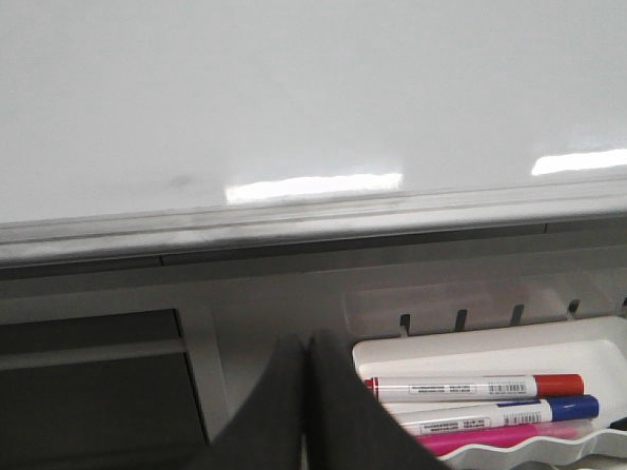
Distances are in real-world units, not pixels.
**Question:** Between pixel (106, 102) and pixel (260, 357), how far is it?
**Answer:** The straight-line distance between pixel (260, 357) and pixel (106, 102) is 7.9 inches.

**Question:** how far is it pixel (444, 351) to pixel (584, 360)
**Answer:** Measured in 3D, the distance from pixel (444, 351) to pixel (584, 360) is 3.9 inches.

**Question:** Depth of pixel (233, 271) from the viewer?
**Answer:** Pixel (233, 271) appears at a camera distance of 11.3 inches.

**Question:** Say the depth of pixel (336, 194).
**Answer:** The distance from the camera to pixel (336, 194) comes out to 10.4 inches.

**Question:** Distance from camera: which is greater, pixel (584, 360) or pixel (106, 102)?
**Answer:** Comparing how far pixel (584, 360) and pixel (106, 102) are from the camera, the farther is pixel (584, 360).

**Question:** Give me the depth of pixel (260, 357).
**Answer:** Measured from the camera, pixel (260, 357) is 14.5 inches away.

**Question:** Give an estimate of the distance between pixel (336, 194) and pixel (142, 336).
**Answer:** Between pixel (336, 194) and pixel (142, 336), the distance is 6.8 inches.

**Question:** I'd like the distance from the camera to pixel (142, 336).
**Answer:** The estimated depth of pixel (142, 336) from the camera is 13.6 inches.

